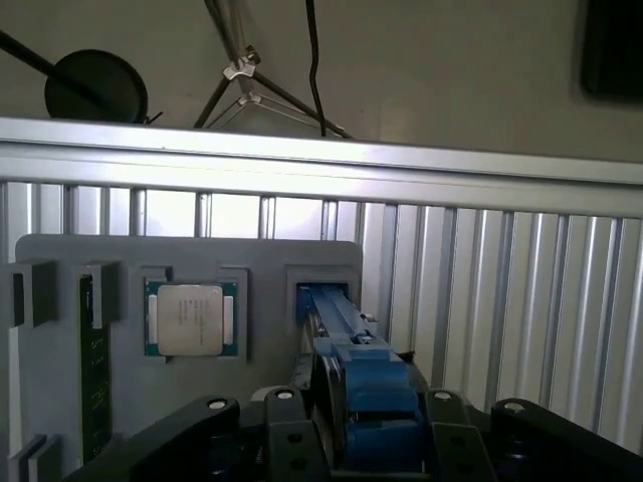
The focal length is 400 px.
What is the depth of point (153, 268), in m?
0.237
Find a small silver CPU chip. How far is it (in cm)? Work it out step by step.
Position in the image: (188, 308)
Opposite edges: (189, 285), (189, 354)
Apparent size = 354 - 285 = 69 px
Physical size ~ 4.2 cm
Distance from the camera = focal length * physical size / apparent size = 400 * 4.2 / 69 = 24.3 cm
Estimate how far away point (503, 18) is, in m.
1.083
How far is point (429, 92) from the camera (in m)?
1.068
